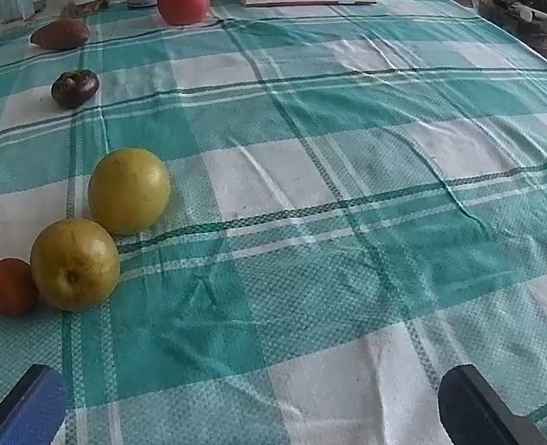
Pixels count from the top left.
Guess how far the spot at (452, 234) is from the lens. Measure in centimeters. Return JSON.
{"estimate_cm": 26.8}
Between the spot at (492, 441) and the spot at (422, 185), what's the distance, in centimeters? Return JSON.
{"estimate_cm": 24.4}
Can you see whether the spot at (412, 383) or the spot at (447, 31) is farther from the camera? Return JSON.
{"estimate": "spot at (447, 31)"}
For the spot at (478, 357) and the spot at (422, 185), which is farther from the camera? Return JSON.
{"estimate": "spot at (422, 185)"}
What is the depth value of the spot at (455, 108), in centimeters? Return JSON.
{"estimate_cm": 38.6}
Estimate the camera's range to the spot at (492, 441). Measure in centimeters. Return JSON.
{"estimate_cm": 7.7}
